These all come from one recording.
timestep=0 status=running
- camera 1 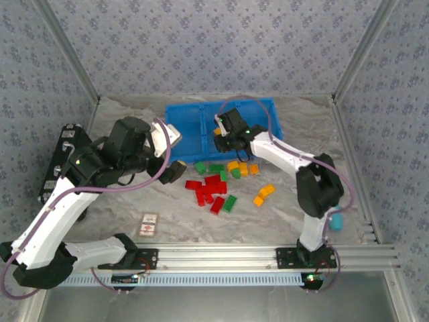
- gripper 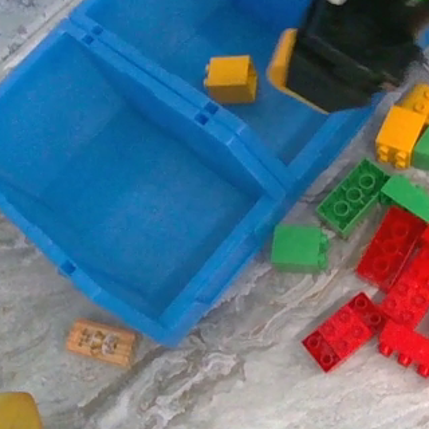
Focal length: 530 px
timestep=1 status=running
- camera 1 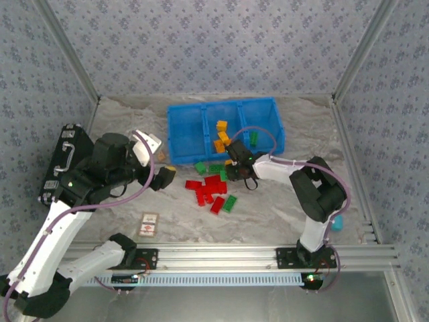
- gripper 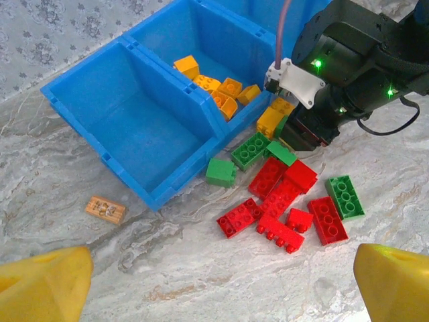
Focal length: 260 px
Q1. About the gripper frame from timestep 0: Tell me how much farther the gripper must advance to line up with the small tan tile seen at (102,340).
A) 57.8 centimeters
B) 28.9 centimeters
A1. B

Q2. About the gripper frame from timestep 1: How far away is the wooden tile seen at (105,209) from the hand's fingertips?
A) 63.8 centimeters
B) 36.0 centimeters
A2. B

